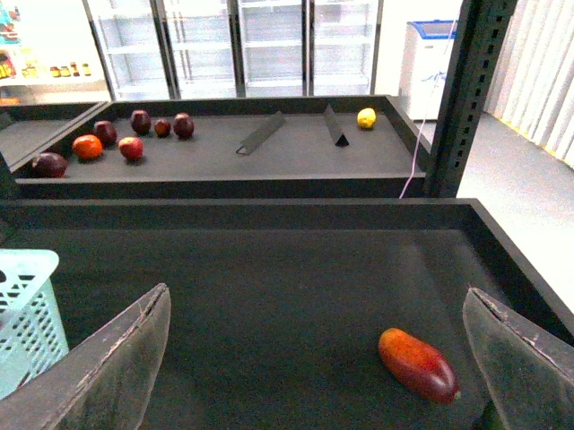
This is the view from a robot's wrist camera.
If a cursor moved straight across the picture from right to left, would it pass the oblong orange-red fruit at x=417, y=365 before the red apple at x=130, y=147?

yes

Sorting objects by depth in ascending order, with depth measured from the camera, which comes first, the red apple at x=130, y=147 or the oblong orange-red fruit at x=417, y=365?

the oblong orange-red fruit

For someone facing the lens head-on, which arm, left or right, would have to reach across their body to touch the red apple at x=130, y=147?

left

